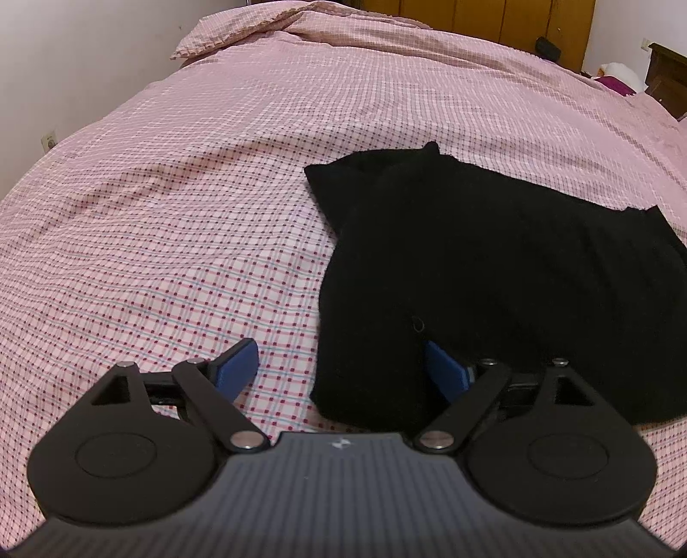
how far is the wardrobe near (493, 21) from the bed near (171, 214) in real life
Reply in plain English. Around 2856 mm, point to point.
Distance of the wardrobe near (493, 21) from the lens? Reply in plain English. I'd say 1799 mm.
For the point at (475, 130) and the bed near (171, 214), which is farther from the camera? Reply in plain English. The point at (475, 130) is further away.
